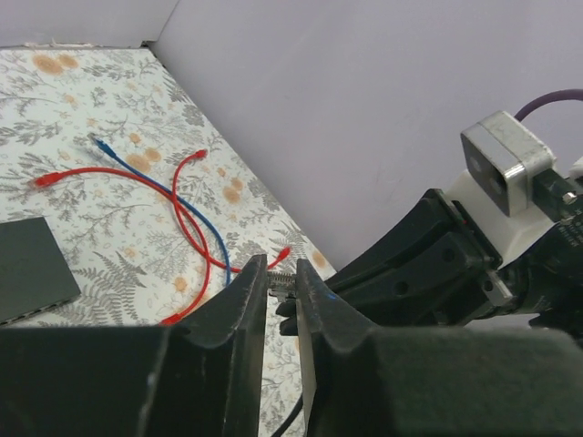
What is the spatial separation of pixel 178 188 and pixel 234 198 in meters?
0.12

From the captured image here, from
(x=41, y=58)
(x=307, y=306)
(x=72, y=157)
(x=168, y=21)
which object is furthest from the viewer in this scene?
(x=168, y=21)

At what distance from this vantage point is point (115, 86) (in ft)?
2.06

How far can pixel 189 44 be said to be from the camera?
2.522 ft

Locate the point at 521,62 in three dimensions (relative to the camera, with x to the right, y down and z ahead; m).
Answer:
(0.375, -0.252, 0.558)

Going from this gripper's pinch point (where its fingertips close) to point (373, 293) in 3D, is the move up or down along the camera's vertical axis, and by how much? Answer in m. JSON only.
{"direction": "down", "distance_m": 0.025}

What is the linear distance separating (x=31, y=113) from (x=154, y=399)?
586 mm

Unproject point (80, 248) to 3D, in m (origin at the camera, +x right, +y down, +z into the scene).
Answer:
(-0.249, 0.032, 0.433)

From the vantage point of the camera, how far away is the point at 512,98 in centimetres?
58.1

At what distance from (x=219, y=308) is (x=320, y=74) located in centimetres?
67.7

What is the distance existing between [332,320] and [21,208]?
1.500ft

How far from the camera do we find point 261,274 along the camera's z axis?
120mm

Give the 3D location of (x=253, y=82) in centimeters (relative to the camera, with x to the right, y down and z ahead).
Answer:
(-6.4, -29.2, 74.5)

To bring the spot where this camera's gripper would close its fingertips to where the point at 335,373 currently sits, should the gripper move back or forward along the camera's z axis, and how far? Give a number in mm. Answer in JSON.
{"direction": "back", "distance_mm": 101}

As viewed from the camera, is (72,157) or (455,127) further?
(455,127)

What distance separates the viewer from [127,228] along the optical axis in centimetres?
49.3

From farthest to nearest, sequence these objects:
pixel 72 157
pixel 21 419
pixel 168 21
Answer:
1. pixel 168 21
2. pixel 72 157
3. pixel 21 419

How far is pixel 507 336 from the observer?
34 millimetres

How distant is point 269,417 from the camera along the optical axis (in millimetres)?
487

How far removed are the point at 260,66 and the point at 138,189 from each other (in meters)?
0.37

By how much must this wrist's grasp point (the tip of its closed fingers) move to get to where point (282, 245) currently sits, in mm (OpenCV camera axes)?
(-2, 29, 567)

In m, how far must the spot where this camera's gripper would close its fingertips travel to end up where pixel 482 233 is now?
0.13

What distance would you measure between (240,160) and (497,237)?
2.065 ft

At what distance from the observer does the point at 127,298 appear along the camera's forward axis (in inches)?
17.31

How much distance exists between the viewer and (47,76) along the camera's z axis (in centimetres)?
53.5

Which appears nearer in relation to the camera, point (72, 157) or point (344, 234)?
point (72, 157)

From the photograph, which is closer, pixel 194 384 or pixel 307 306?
pixel 194 384
